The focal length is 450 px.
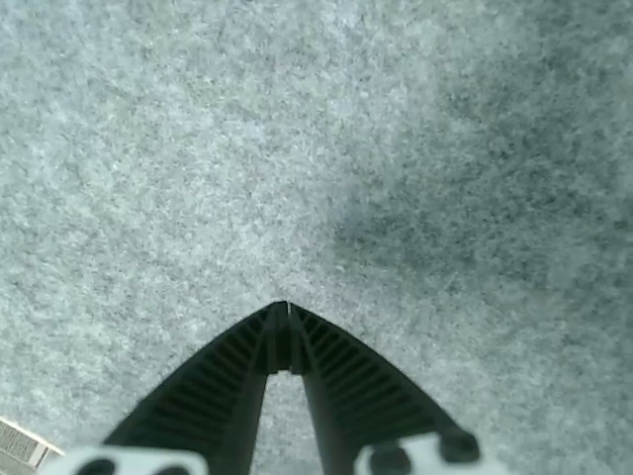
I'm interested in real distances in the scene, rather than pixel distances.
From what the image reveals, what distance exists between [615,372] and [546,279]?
4.4 centimetres

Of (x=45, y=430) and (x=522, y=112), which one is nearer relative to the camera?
(x=522, y=112)

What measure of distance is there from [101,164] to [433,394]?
142mm

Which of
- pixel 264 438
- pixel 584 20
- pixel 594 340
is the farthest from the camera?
pixel 264 438

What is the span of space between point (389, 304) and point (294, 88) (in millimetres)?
78

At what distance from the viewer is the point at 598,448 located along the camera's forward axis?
16.3 centimetres

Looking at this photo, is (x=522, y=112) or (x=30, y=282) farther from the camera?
(x=30, y=282)

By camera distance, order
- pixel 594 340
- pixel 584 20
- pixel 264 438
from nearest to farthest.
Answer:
pixel 584 20 → pixel 594 340 → pixel 264 438

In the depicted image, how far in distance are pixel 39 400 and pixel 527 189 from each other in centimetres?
19.5

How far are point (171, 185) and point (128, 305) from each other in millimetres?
48

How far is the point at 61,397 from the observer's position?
0.573 ft

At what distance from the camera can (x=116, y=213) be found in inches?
6.06

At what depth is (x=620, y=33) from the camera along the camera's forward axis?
0.420ft

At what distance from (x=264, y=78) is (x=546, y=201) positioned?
0.097 meters

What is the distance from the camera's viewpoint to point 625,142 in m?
0.136

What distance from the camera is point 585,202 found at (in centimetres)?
14.1

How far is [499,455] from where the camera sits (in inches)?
6.58

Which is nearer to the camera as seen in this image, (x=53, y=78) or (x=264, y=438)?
(x=53, y=78)

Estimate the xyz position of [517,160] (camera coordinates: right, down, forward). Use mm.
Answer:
(63, -24, 140)

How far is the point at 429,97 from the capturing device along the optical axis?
137mm

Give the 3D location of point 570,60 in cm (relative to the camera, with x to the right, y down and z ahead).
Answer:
(7.5, -5.2, 13.1)

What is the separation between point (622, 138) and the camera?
136 millimetres

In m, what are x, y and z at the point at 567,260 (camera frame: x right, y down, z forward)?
(0.082, 0.007, 0.147)
